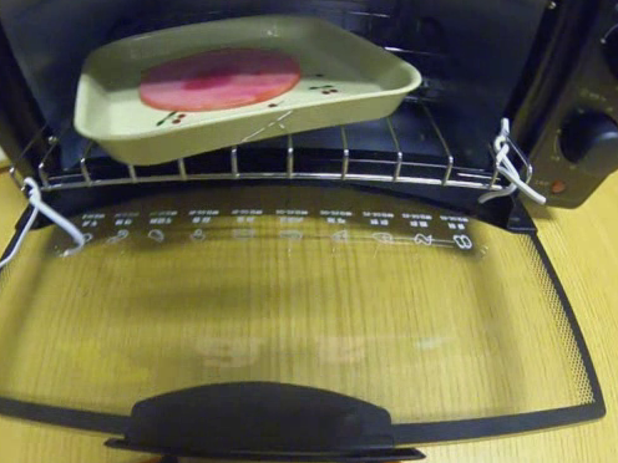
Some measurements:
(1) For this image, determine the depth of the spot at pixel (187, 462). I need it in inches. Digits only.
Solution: 5.3
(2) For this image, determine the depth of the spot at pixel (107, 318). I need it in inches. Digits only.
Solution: 7.0
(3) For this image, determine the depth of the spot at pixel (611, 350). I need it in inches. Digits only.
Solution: 6.9
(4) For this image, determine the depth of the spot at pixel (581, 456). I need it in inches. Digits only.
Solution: 5.4
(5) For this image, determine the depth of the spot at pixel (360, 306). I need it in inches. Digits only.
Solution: 7.4
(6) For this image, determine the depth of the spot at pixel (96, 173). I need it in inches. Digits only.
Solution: 7.4
